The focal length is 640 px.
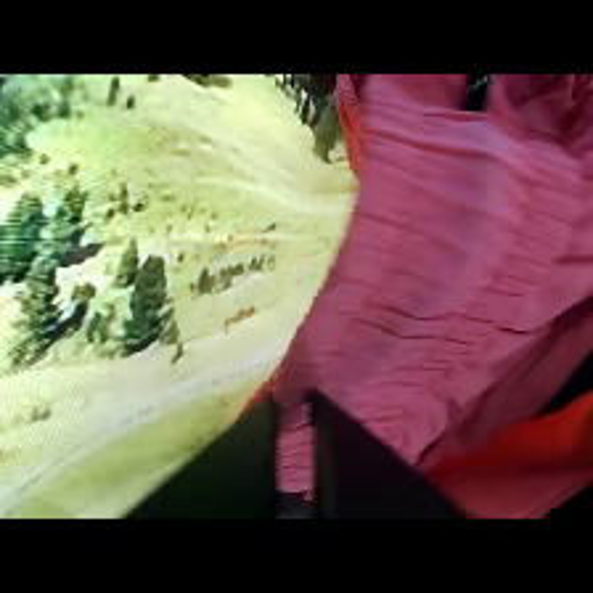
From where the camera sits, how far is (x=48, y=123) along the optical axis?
0.364 feet

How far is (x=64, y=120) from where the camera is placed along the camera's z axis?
0.370ft

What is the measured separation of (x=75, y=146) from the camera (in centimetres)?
11.5

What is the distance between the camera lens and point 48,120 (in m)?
0.111

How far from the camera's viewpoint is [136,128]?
0.123m

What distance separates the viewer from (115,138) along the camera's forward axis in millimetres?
120

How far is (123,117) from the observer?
12.0cm

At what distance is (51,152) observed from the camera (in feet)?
0.370

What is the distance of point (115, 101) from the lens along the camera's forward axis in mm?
118
